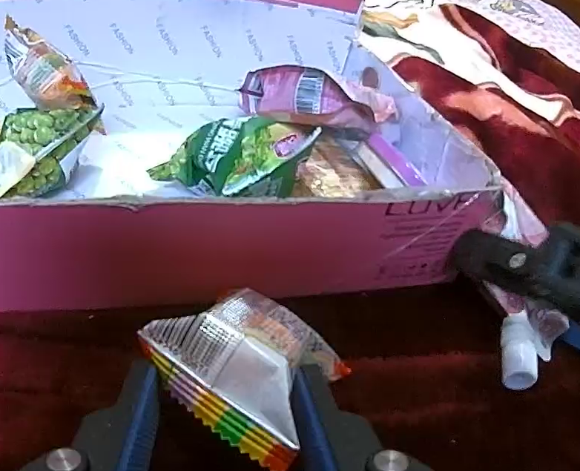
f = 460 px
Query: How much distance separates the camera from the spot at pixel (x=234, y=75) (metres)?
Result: roughly 0.272 m
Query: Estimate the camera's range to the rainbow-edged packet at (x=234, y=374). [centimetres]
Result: roughly 10.4 cm
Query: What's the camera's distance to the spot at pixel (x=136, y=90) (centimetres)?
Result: roughly 25.9 cm
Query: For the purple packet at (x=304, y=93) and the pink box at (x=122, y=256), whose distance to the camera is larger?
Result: the purple packet
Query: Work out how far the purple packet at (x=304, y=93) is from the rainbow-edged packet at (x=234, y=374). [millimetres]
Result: roughly 140 mm
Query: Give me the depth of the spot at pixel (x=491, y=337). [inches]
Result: roughly 6.9 in
